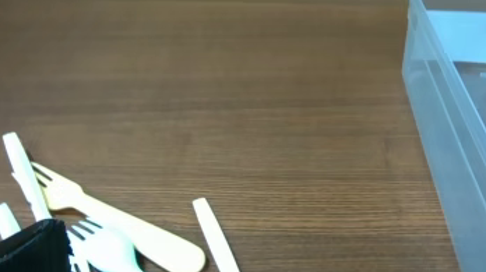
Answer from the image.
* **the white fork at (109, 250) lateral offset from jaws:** left by 0.11 meters
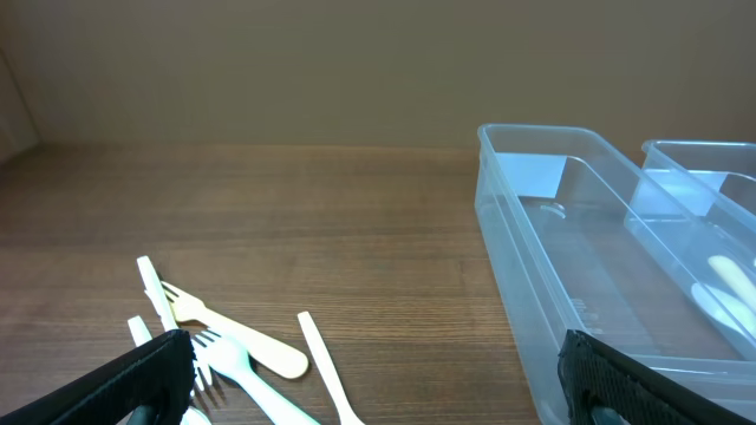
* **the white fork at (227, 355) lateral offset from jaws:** left by 0.11 meters
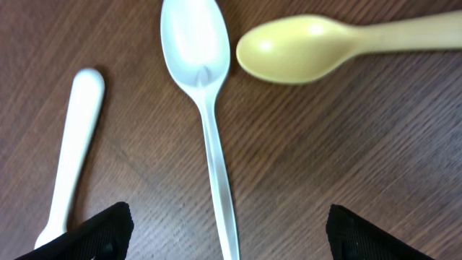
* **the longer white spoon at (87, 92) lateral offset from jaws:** left by 0.09 meters
